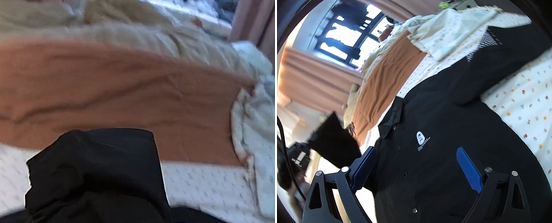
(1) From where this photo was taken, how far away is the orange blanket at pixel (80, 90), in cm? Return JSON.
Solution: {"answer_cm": 56.2}
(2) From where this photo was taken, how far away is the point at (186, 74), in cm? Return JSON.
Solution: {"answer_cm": 64.8}
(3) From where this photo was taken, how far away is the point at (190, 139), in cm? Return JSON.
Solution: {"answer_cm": 61.5}
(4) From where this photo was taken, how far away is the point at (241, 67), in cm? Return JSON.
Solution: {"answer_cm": 75.0}
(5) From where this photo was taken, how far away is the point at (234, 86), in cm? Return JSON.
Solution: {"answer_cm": 70.4}
